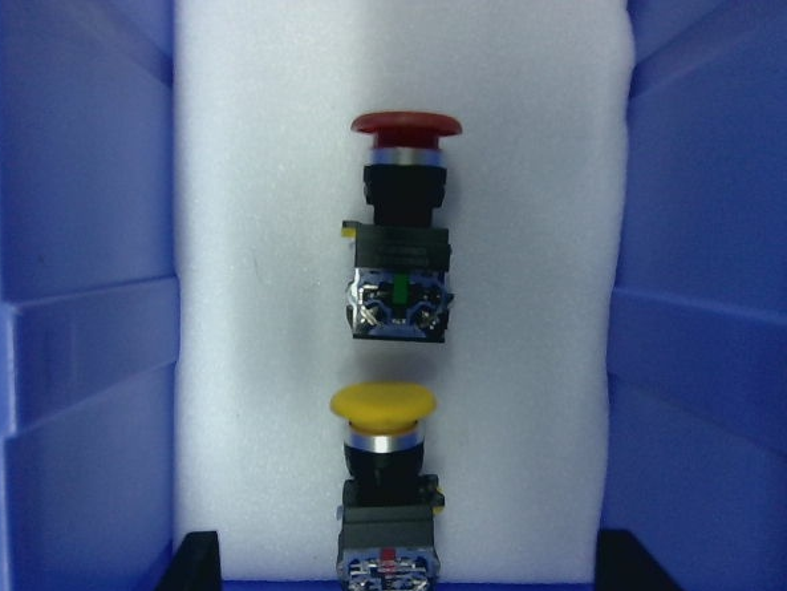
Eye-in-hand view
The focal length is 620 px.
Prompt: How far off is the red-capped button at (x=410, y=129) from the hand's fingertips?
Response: Looks like 0.13 m.

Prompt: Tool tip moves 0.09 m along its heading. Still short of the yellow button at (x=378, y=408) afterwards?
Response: no

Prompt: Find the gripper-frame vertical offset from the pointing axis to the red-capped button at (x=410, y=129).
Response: Shift 0.11 m up.

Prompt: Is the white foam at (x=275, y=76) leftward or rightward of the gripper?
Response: The white foam at (x=275, y=76)? left.

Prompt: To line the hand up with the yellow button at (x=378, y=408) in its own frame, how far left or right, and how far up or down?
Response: Shift 0.01 m left and 0.02 m up.

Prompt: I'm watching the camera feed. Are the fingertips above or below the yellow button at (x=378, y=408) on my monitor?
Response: The fingertips appear below the yellow button at (x=378, y=408) in the image.

